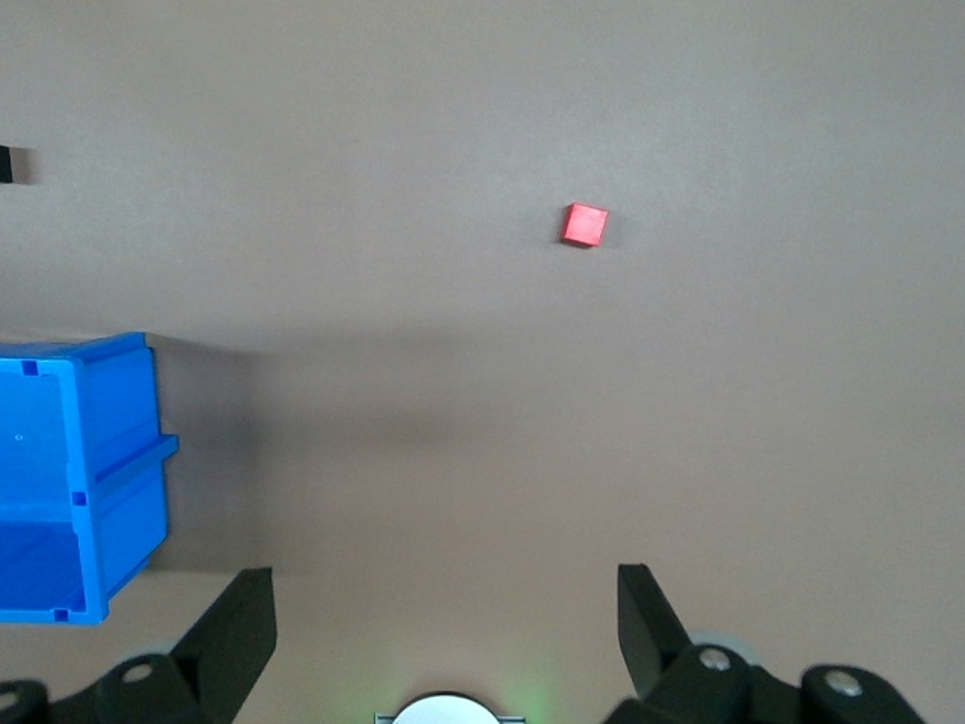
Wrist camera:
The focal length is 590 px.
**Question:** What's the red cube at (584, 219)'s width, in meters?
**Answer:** 0.036

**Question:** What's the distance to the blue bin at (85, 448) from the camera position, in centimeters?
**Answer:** 49.3

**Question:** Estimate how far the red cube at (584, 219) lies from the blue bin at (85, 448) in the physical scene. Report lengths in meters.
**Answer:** 0.490

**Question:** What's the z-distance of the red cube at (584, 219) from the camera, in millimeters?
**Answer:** 563

